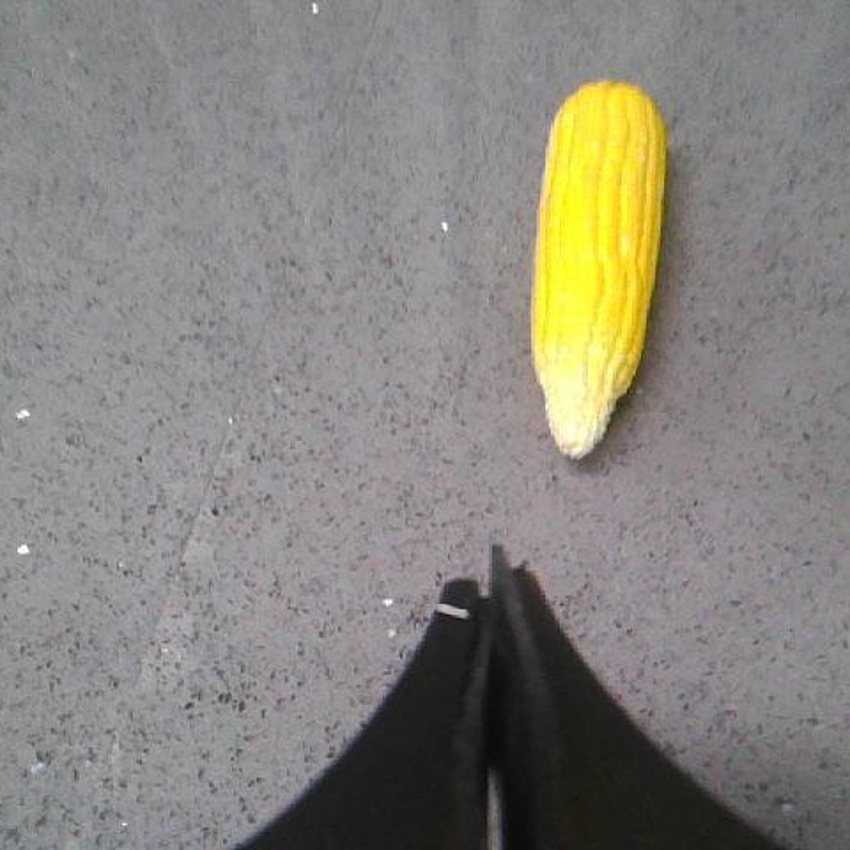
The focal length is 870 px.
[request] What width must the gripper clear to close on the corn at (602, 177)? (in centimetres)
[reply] About 4.4cm
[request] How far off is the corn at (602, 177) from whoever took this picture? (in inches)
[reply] About 13.6in
